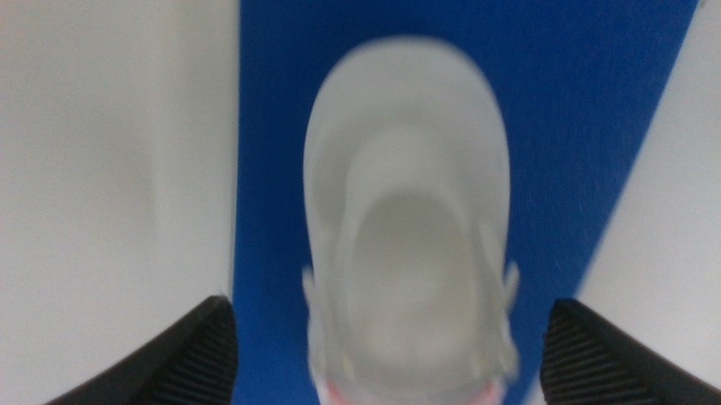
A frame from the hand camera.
How far forward of the tool tip is the shoe located at x=407, y=169, along the tool axis? (Unit: metres)
0.027 meters ahead.

how far should the hand go to the side and up or down to be in front of the shoe located at x=407, y=169
(Unit: metres)
Move the gripper 0.006 meters to the right and 0.034 meters up.

